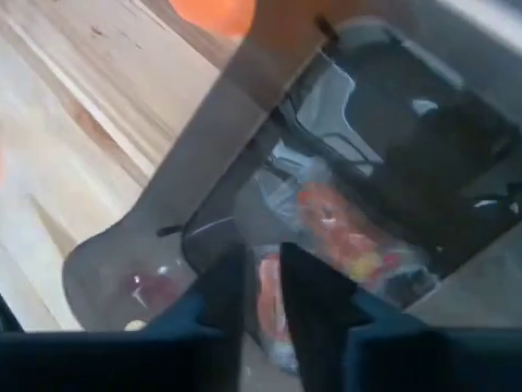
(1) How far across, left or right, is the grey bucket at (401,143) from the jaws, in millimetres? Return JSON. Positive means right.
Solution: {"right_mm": 68}
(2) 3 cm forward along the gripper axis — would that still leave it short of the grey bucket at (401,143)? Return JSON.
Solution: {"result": true}
